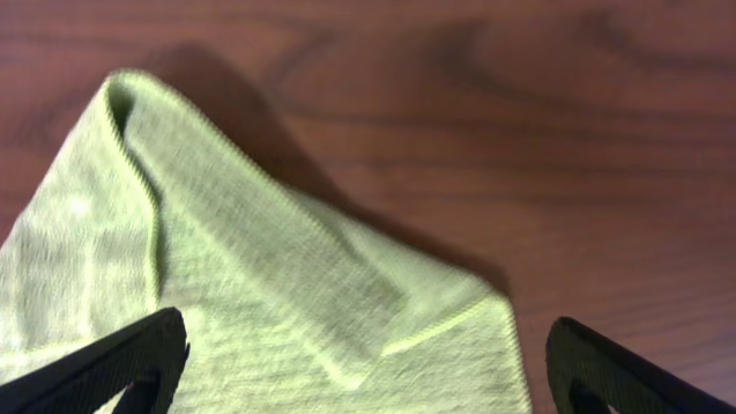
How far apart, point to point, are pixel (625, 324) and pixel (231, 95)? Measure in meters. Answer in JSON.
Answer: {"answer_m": 0.225}
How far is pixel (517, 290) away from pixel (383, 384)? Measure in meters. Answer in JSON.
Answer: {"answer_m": 0.080}
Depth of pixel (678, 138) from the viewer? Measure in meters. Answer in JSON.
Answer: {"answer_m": 0.179}
